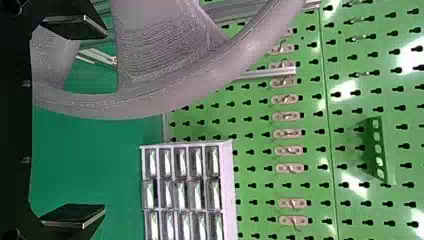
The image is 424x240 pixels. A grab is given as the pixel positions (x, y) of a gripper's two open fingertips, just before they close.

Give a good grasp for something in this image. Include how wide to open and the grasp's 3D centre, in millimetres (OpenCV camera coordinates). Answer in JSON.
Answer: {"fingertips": [[367, 150], [394, 146]], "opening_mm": 59, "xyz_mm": [420, 66, 534]}

